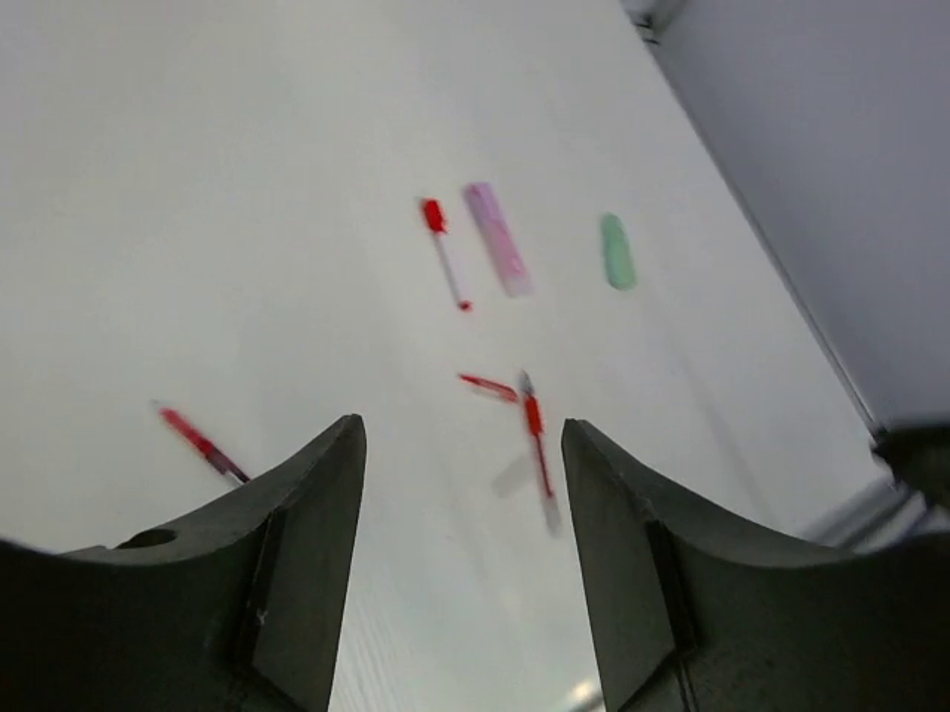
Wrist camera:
Question: In a left-right flipped copy of this image, is the red cap at column 431, row 206 to the left or right of the gripper?
Answer: right

Question: Which direction in the camera image, right or left, would you advise sending the gripper so it ends up farther from the red cap at column 431, row 206?
Answer: right

Question: Would a sideways shift to the camera's left take the gripper toward or away from the red pen at column 180, row 423?
Answer: toward

Question: Turning the photo 90 degrees so its left edge becomes the bottom, would the red pen at column 180, row 423 be below or above the gripper?
Answer: below

